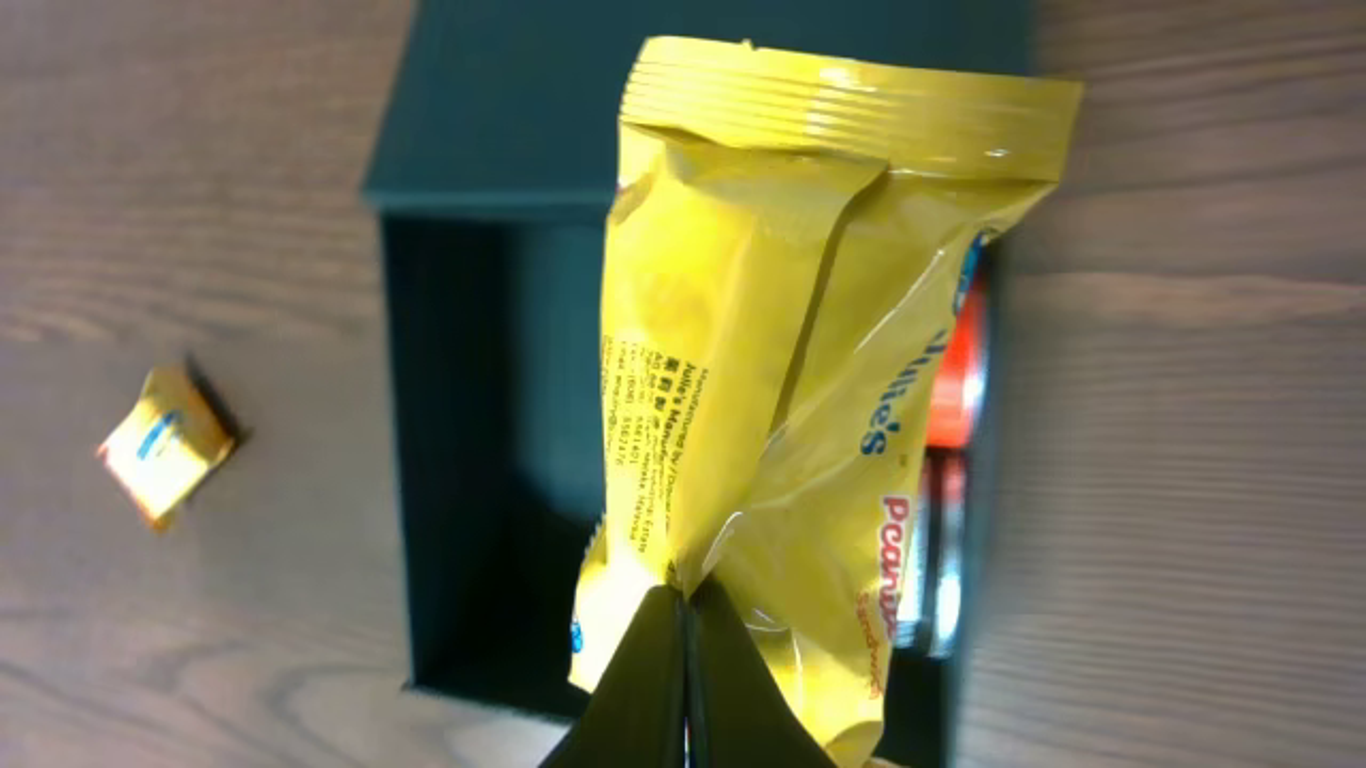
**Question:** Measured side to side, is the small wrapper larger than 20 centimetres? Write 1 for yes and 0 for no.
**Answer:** 0

